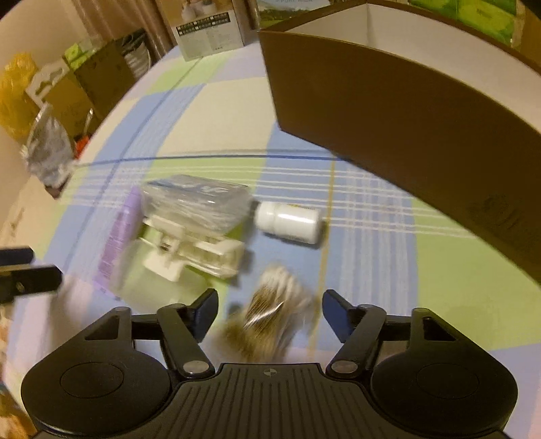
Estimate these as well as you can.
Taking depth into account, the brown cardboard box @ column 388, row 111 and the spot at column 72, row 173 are 0.455 m apart.
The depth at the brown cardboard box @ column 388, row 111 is 0.150 m.
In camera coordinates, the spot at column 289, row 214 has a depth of 0.182 m.
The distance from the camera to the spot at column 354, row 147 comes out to 0.207 m.
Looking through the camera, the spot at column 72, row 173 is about 0.326 m away.
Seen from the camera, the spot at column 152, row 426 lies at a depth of 0.035 m.
